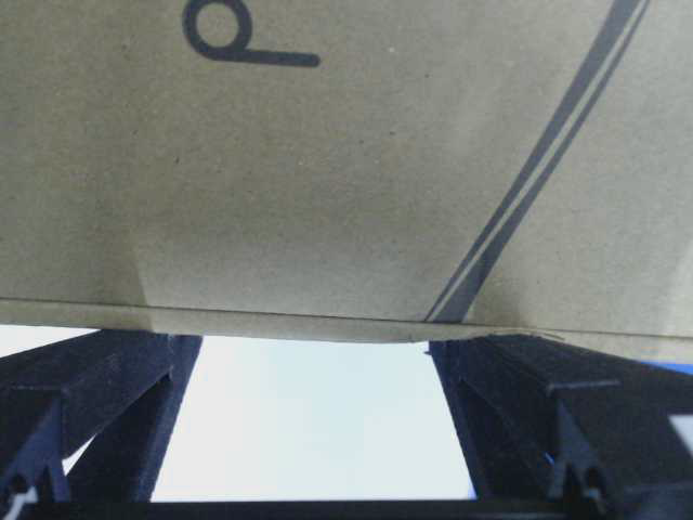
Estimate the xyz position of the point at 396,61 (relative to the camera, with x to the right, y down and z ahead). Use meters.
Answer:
(0.009, -0.029, 0.103)

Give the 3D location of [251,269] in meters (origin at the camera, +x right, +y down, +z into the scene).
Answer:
(-0.012, 0.002, 0.099)

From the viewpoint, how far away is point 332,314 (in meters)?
0.108

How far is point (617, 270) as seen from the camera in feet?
0.332

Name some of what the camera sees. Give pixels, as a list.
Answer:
- black prongs [99, 401]

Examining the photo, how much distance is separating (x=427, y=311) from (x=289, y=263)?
22 mm

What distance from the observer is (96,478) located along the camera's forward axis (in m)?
0.119

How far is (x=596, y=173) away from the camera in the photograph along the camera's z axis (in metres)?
0.100

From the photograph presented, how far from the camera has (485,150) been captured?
109 mm

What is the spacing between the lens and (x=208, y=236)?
11.3cm

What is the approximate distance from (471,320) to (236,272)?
42 mm

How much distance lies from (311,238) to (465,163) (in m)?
0.024

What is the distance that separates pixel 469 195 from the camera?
9.6 centimetres

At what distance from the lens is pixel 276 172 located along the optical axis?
10.9 centimetres

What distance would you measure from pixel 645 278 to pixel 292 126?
0.217ft
